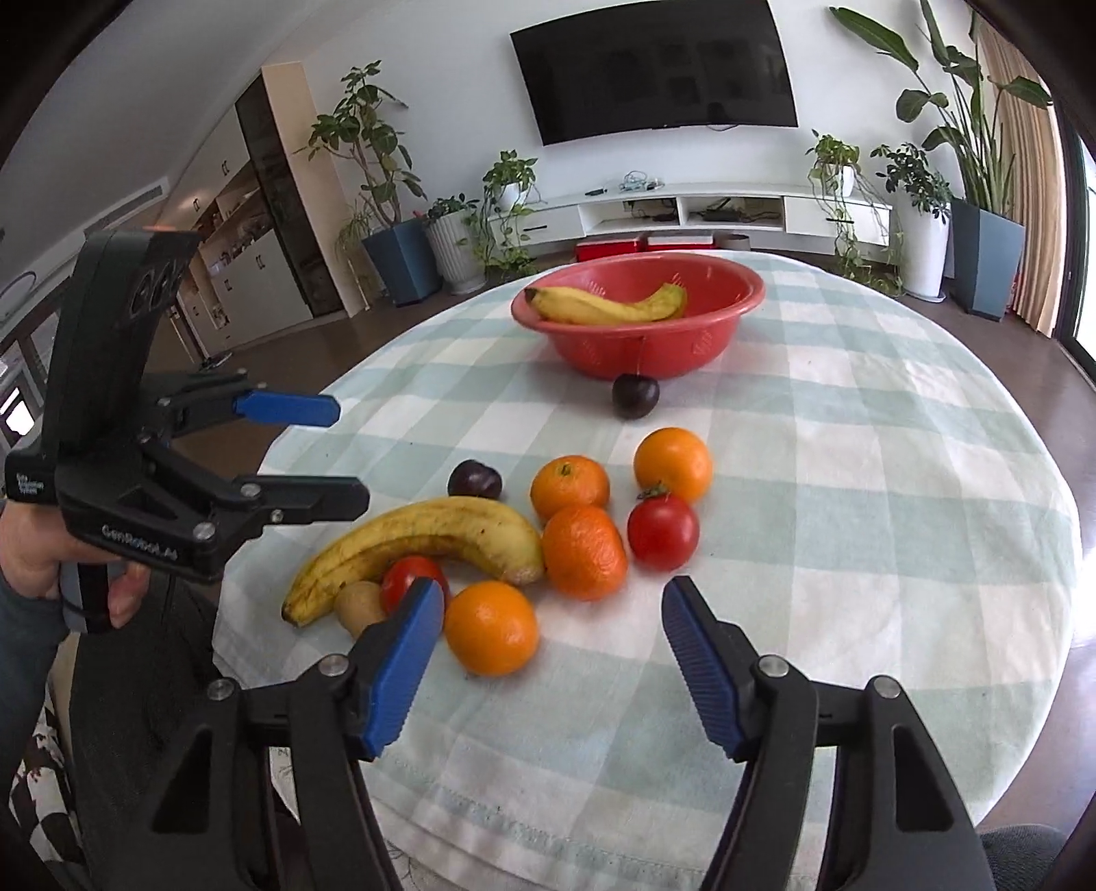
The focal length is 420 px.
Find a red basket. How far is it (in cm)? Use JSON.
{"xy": [725, 289], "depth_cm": 30.4}
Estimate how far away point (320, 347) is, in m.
2.446
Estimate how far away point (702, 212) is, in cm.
170.6
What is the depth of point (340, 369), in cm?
196.4
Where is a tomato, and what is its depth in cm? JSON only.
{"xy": [664, 527], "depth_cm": 16.4}
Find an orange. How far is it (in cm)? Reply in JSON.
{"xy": [492, 635], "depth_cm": 14.2}
